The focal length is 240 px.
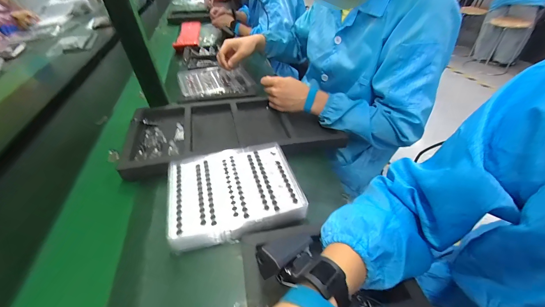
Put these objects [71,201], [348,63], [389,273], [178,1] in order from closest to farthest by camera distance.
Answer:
[389,273] < [71,201] < [348,63] < [178,1]

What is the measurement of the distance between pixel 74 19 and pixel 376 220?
2174mm

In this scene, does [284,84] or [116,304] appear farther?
[284,84]

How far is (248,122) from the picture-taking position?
0.616m

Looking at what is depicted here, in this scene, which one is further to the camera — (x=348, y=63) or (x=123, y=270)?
(x=348, y=63)

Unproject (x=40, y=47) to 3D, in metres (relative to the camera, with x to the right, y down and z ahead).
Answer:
(-1.245, -0.570, 1.277)

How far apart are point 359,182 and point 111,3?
2.512 ft

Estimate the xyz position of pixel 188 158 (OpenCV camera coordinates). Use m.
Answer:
(-0.168, 0.010, 0.478)

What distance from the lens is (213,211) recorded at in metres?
0.379

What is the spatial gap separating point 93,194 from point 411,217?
0.620m

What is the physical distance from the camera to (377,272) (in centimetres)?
27.6

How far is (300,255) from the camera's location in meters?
0.274

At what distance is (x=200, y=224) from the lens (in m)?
0.359

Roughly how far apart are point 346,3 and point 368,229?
732 mm

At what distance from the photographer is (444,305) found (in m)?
0.387

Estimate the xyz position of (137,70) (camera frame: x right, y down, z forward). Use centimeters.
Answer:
(-32.1, -19.6, 56.6)

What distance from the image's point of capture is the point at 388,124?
551 mm

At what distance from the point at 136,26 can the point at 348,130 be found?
0.527 meters

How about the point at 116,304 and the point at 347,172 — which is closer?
the point at 116,304

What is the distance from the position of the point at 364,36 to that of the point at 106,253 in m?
0.747

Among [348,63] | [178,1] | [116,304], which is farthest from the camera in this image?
[178,1]

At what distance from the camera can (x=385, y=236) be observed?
0.278m

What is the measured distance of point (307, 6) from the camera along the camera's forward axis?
1.300 meters
